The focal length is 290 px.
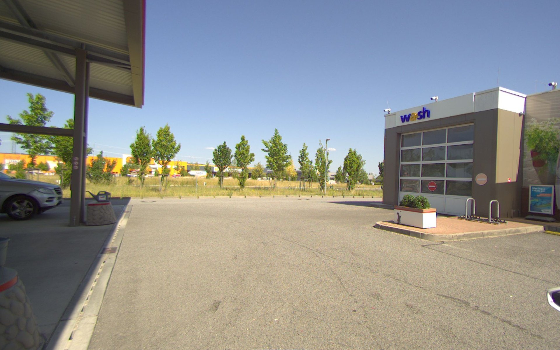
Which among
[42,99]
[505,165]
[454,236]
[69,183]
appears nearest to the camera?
[454,236]

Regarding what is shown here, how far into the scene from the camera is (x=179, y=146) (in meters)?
23.6

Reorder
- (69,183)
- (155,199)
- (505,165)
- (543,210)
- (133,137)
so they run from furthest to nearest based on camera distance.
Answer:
(133,137), (155,199), (505,165), (543,210), (69,183)

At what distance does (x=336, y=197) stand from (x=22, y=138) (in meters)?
22.2

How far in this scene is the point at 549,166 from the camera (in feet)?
32.6

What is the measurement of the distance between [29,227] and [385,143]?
13.9m

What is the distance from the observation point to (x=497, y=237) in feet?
23.1

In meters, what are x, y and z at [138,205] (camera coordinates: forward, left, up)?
(12.75, 6.35, -1.22)

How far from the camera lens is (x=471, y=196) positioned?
10.6 metres

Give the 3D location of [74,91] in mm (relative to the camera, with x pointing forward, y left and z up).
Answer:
(7808, 5637, 2231)

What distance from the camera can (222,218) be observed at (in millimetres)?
9456

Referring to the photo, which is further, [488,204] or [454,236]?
[488,204]

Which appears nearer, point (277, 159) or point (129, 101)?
point (129, 101)

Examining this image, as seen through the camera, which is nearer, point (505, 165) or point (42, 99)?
point (505, 165)

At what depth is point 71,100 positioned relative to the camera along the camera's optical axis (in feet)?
25.5

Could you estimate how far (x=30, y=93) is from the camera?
18.8 metres

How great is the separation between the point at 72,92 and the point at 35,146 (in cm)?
1490

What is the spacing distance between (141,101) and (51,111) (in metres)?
11.3

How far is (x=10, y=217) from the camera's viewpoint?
8.73m

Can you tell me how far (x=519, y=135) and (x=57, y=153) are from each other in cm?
2862

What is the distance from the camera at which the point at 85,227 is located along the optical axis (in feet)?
24.8

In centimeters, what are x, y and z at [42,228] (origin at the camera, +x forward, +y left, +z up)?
(725, 605, -124)

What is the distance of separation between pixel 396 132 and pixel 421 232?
807 cm
